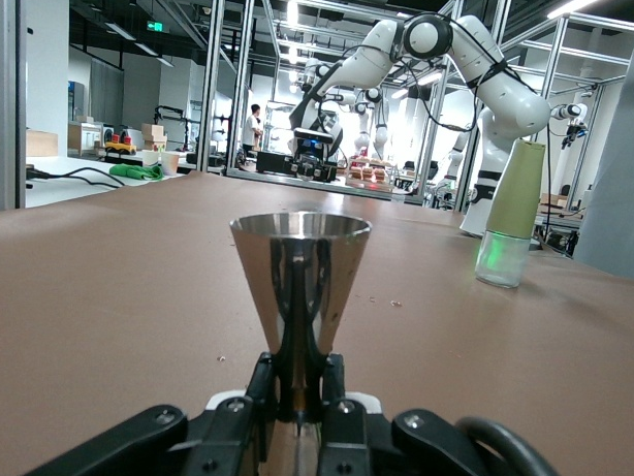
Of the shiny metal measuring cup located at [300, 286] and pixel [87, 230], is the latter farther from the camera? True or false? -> true
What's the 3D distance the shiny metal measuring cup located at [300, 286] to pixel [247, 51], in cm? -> about 236.2 centimetres
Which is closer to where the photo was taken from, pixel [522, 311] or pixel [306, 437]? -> pixel [306, 437]
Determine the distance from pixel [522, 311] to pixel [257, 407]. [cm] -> about 50.0 centimetres
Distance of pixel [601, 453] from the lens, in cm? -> about 25.6 centimetres
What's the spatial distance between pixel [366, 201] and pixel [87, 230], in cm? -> about 116.2 centimetres
